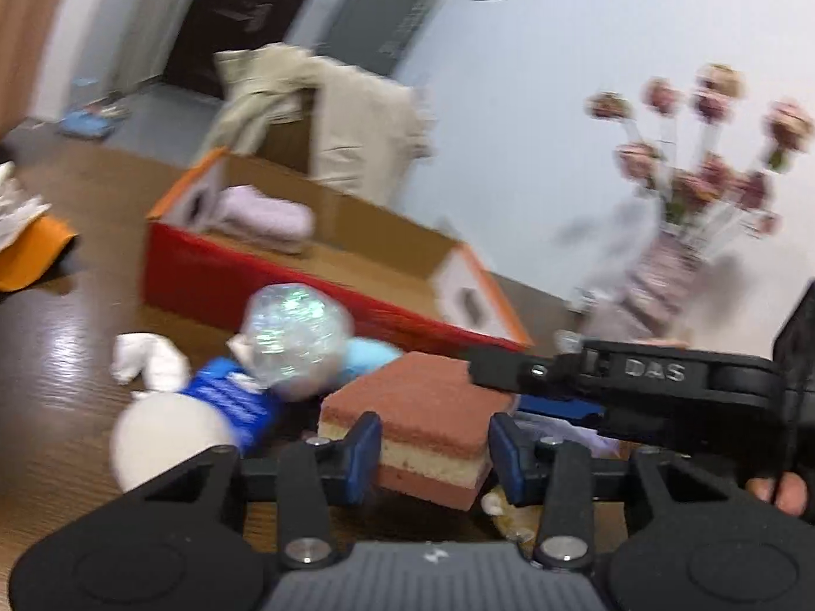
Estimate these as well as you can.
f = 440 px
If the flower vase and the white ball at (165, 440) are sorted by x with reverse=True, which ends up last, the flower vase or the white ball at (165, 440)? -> the white ball
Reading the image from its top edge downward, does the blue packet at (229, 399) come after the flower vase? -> yes
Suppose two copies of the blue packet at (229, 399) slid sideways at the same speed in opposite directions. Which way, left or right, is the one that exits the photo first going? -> left
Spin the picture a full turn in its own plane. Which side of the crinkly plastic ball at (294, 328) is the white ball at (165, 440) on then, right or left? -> left
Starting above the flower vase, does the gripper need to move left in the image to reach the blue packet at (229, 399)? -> yes
